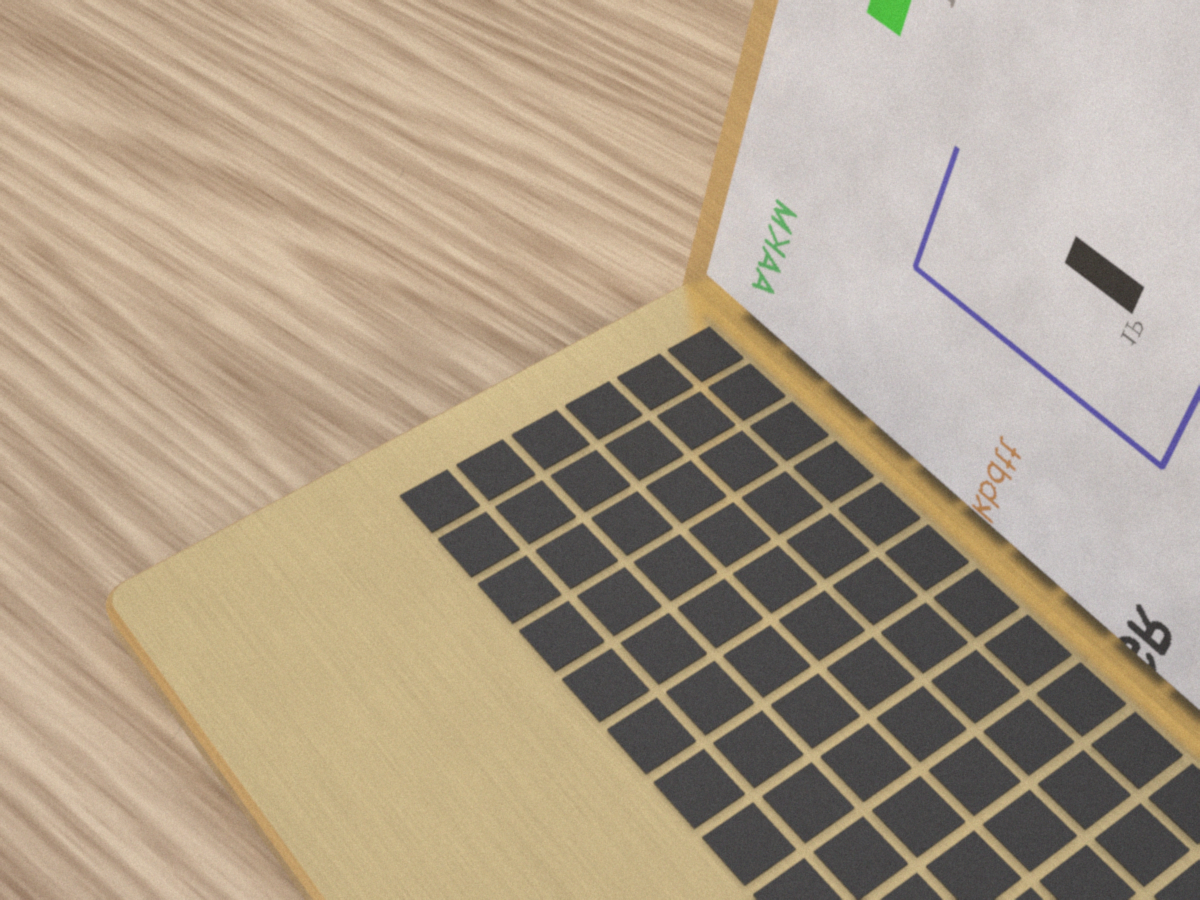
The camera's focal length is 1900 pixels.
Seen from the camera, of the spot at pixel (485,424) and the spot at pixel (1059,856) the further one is the spot at pixel (485,424).
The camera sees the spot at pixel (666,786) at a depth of 468mm.
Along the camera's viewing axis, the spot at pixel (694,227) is 621mm out.
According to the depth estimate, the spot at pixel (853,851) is 457mm from the camera.
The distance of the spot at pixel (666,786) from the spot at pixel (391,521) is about 111mm.
